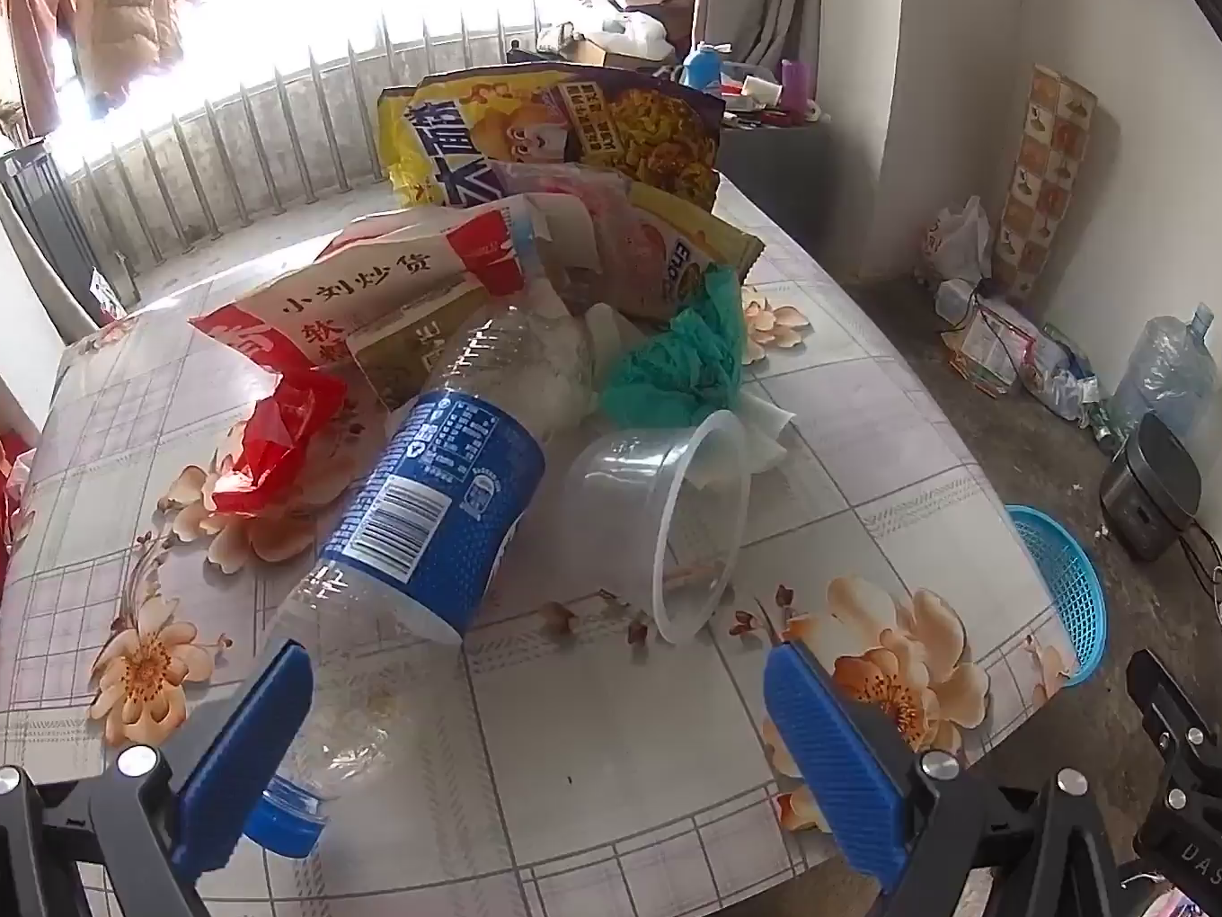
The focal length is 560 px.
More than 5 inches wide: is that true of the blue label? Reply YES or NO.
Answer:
NO
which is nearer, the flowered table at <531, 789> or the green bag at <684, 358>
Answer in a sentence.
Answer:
Between the flowered table and the green bag at <684, 358>, the lens is nearest to the flowered table.
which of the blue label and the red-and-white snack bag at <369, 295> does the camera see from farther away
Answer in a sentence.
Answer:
Ranking the blue label and the red-and-white snack bag at <369, 295> by depth, the farther comes out as the red-and-white snack bag.
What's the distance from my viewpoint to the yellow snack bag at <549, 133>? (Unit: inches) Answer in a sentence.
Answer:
Seen from the camera, the yellow snack bag at <549, 133> lies at a depth of 11.1 inches.
